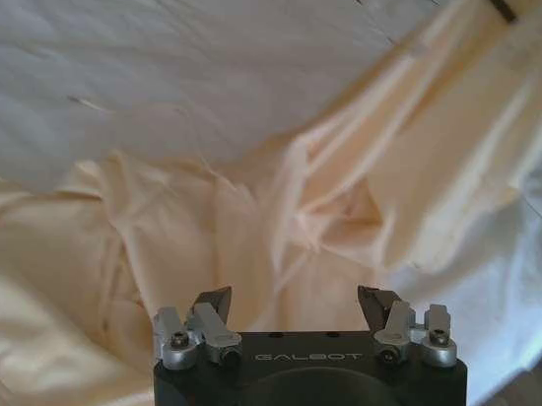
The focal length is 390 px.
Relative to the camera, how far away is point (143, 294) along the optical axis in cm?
32.2

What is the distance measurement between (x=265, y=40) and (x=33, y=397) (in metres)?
0.629

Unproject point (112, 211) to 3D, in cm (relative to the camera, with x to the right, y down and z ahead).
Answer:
(-14.3, 0.8, 35.1)

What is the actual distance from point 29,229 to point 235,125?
28.7 centimetres

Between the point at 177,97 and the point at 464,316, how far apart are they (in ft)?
1.531

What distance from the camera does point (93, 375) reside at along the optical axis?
26.9 centimetres

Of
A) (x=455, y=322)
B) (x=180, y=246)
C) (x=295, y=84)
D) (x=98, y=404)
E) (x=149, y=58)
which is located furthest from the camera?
(x=295, y=84)

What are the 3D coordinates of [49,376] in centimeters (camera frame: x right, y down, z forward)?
(-15.2, 11.9, 26.4)

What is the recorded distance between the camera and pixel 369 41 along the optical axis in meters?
0.855

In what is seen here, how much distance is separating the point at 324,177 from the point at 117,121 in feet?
0.827

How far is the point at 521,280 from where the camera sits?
1.768ft

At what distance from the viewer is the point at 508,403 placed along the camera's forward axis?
1.088m

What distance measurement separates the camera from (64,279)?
32.1 cm

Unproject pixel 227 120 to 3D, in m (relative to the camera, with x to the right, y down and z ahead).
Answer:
(-0.060, -0.113, 0.538)

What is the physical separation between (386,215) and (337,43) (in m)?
0.517

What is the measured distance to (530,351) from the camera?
517 millimetres

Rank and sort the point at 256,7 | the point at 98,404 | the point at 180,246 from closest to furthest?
the point at 98,404
the point at 180,246
the point at 256,7

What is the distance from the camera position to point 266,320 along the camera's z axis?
0.348 m

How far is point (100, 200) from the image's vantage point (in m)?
0.364

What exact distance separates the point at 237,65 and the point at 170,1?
0.166 meters

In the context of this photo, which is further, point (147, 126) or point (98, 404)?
point (147, 126)

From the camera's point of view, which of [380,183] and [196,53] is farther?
[196,53]

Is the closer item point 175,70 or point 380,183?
point 380,183
